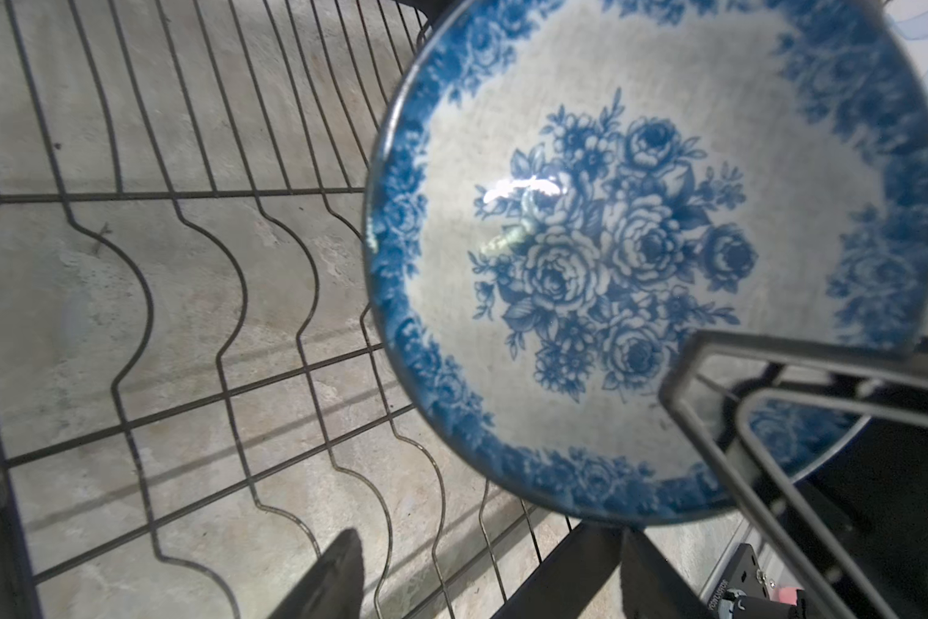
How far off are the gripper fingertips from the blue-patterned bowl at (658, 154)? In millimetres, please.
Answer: roughly 108mm
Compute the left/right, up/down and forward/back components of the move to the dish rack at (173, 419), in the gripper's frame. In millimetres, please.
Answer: left 143mm, down 36mm, forward 87mm
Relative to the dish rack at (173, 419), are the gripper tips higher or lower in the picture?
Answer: lower
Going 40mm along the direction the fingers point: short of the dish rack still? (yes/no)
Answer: yes
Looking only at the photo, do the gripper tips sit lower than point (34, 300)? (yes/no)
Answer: yes
